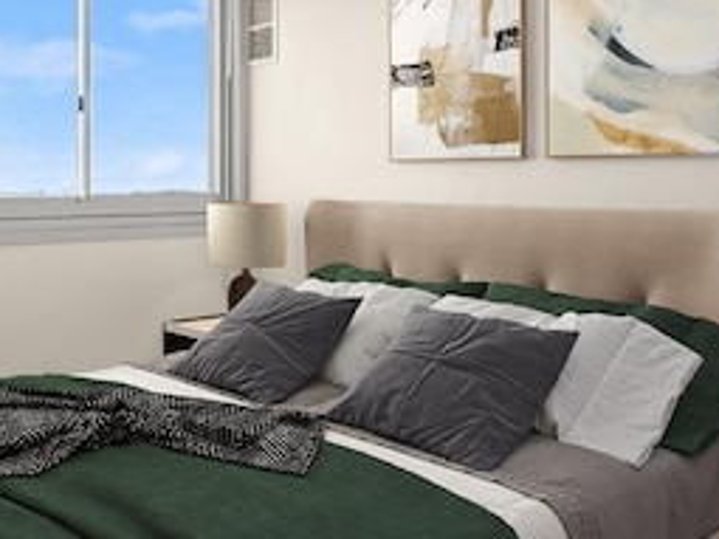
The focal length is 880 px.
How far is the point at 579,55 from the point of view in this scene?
3342 millimetres

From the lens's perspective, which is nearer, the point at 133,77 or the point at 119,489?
the point at 119,489

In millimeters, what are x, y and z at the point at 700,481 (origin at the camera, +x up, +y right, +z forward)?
(-526, 835, 2538)

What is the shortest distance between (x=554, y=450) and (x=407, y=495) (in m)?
0.64

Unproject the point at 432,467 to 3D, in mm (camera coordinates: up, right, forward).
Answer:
(-471, 157, 2265)

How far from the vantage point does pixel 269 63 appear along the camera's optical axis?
443cm

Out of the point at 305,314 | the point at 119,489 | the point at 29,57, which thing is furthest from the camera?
the point at 29,57

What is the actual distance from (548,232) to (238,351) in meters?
1.17

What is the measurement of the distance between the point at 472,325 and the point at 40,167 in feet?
7.23

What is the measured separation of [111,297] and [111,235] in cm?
30

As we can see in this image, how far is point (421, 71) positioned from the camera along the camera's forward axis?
380 centimetres

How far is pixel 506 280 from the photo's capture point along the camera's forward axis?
11.1 ft

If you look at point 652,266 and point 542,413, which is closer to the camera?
point 542,413

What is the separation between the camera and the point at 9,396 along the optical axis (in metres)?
2.39

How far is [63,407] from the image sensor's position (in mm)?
2296

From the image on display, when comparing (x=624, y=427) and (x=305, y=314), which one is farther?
(x=305, y=314)

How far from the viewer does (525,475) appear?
227cm

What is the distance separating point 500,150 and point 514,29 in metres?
0.47

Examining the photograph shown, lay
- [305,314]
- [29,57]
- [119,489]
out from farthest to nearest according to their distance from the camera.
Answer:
[29,57]
[305,314]
[119,489]

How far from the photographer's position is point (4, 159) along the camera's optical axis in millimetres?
3701

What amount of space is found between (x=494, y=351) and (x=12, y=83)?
2459 millimetres

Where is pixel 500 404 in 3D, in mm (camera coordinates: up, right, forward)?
(-345, 344, 2469)

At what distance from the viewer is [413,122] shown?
3.85 meters
